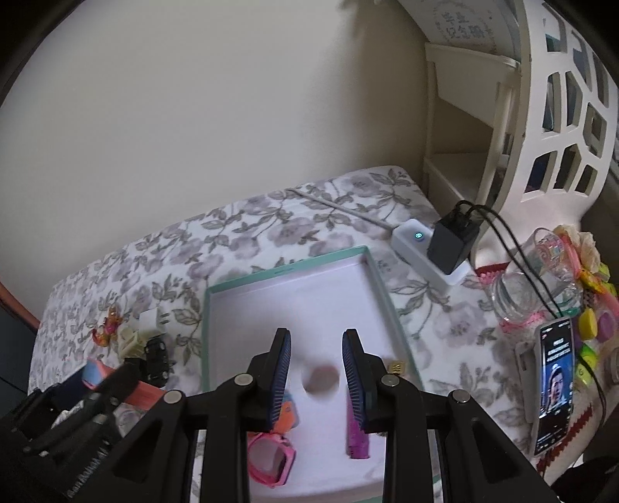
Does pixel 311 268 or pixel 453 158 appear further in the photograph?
pixel 453 158

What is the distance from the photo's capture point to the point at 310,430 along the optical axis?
0.21 m

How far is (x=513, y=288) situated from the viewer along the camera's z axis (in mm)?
242

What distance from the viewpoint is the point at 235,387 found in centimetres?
7.1

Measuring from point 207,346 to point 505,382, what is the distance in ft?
1.21

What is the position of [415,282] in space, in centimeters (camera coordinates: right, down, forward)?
(13.3, 1.2, 29.4)

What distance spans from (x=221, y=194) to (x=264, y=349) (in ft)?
1.14

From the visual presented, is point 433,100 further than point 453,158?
No

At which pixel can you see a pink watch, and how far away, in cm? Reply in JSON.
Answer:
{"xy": [271, 459], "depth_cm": 19.5}

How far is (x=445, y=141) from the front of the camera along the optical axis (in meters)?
0.42

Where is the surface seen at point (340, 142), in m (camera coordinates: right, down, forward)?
(0.052, -0.260, 0.424)

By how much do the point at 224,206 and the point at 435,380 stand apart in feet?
1.57

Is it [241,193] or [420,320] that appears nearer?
[420,320]

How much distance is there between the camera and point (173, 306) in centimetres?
33.7

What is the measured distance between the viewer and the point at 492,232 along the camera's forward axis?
25.6 centimetres

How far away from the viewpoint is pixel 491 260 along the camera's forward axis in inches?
11.28

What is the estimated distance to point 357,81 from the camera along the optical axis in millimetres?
327

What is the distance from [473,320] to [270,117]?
1.507 ft
